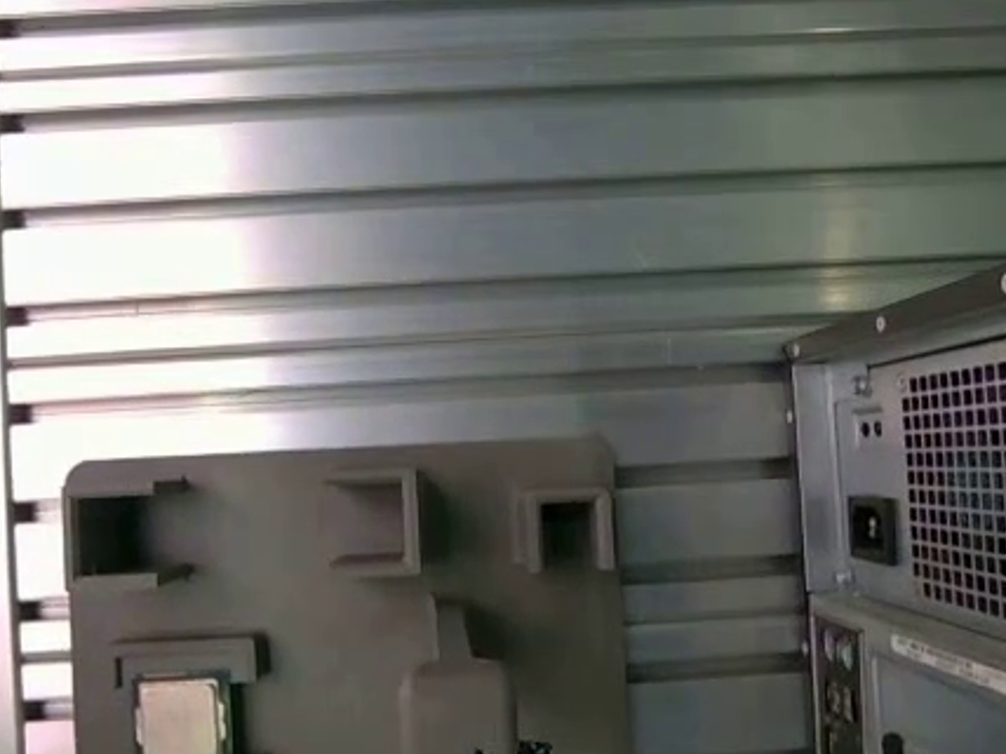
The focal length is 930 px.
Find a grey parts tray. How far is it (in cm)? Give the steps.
Pixel: (309, 633)
Endpoints: (76, 705), (623, 677)
Size in pixels = sqrt((623 - 76)^2 + (705 - 677)^2) = 548 px
Real size: about 21.7 cm
Distance from the camera = focal length * real size / size in pixels = 930 * 21.7 / 548 = 36.8 cm
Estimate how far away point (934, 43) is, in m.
0.391
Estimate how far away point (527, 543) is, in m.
0.335
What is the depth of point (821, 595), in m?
0.364
